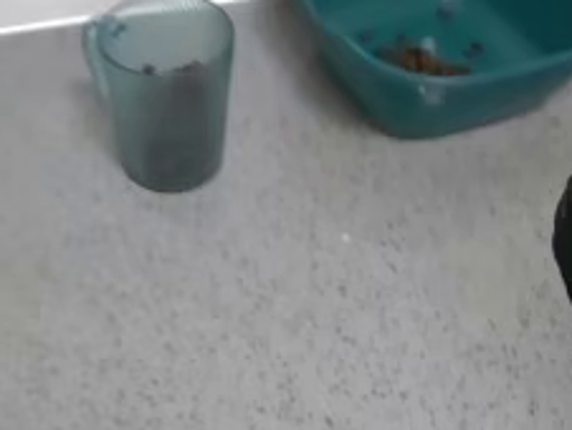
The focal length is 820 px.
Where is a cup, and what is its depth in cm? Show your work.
Location: (160, 41)
Opposite edges: (99, 92), (226, 92)
Apparent size = 226 − 99 = 127 px
Real size ≈ 8.0 cm
Depth = focal length × real size ÷ apparent size = 820 × 8.0 ÷ 127 = 51.7 cm
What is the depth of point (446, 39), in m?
0.652
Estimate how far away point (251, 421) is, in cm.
45.0
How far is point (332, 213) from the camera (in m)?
0.545
